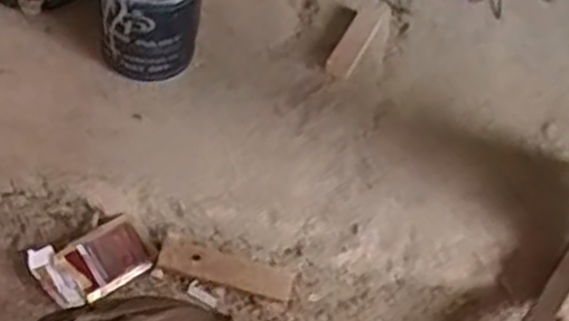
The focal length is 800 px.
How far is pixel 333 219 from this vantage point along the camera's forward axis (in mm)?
832

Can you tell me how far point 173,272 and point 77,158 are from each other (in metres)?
0.151

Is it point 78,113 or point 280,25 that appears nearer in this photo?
point 78,113

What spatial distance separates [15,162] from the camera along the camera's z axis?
79.7 centimetres

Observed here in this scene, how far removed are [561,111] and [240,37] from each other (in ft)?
1.211

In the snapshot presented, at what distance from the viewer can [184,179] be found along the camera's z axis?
817 millimetres

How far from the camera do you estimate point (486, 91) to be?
3.113 ft

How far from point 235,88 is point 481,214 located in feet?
0.959

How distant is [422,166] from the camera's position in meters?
0.875

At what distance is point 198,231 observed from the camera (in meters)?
0.816

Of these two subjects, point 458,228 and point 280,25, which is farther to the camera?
point 280,25

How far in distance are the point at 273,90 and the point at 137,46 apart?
0.167 metres

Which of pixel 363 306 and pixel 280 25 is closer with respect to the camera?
pixel 363 306

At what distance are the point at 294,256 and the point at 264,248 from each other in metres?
0.031

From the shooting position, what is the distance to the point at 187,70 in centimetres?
89.1

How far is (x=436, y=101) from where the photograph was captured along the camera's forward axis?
925mm

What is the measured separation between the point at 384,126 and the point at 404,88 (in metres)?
0.062

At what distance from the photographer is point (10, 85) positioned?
837mm

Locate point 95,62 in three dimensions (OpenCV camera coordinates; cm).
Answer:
(-21.4, -11.2, 89.0)

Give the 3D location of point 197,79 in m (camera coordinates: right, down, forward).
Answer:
(-0.098, -0.091, 0.893)

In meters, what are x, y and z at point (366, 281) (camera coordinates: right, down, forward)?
(0.082, 0.123, 0.831)
